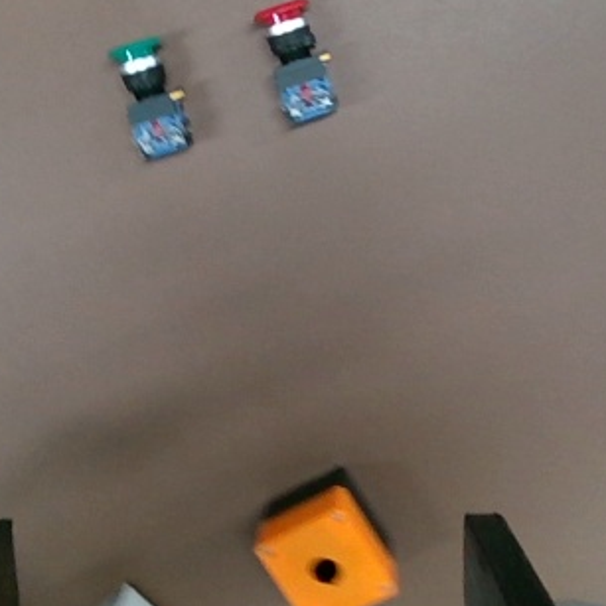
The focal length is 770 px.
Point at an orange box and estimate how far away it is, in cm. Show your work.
Pixel: (322, 549)
Endpoints: (274, 580), (376, 526)
Size in pixels = sqrt((376 - 274)**2 + (580 - 526)**2) = 115 px
Real size ~ 8.4 cm
Distance from the camera = focal length * real size / size in pixels = 770 * 8.4 / 115 = 56.2 cm
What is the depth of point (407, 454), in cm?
59.2
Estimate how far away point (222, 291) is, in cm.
57.6
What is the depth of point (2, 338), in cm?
60.3
